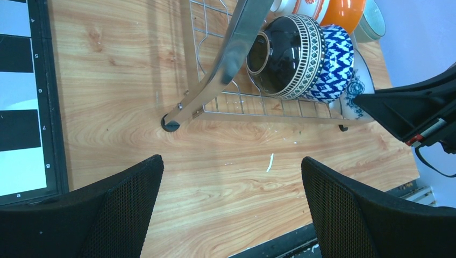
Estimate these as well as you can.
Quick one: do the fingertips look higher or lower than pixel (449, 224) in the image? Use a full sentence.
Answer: The fingertips are higher in the image.
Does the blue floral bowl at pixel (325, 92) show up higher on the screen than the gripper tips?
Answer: Yes.
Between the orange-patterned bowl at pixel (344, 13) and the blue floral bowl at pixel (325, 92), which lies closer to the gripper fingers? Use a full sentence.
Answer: If you compare the orange-patterned bowl at pixel (344, 13) and the blue floral bowl at pixel (325, 92), the one nearest the gripper jaws is the blue floral bowl.
